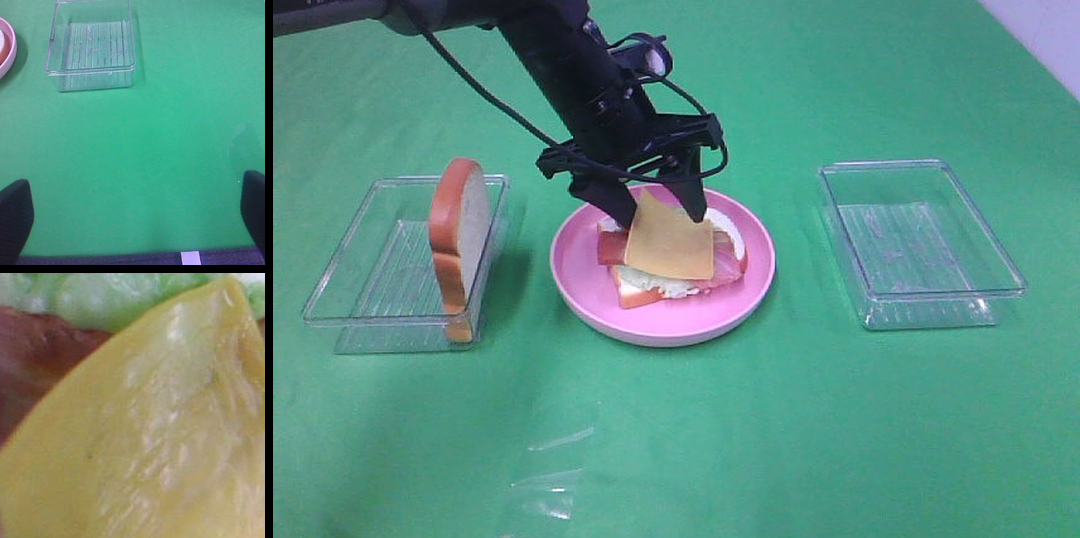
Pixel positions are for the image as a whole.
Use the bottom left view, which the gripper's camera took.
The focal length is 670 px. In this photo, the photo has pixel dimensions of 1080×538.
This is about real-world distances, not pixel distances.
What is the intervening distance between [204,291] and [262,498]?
5.1 cm

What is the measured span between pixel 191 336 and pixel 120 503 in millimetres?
41

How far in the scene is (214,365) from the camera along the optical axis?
0.500 feet

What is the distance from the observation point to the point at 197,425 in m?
0.150

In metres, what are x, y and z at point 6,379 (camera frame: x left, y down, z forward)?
(0.026, -0.005, 0.145)

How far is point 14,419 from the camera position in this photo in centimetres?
14.6

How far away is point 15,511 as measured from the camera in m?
0.116

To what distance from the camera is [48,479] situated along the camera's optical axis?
121 millimetres

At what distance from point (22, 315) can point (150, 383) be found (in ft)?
0.101

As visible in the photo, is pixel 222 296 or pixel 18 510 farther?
pixel 222 296

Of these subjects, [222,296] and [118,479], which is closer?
[118,479]

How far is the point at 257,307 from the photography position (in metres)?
0.165

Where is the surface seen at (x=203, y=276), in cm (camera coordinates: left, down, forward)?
(-1.7, -3.1, 16.0)

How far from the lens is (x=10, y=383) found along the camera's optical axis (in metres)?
0.145

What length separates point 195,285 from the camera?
15.8 cm

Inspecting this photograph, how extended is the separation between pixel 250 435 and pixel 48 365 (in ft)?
0.162
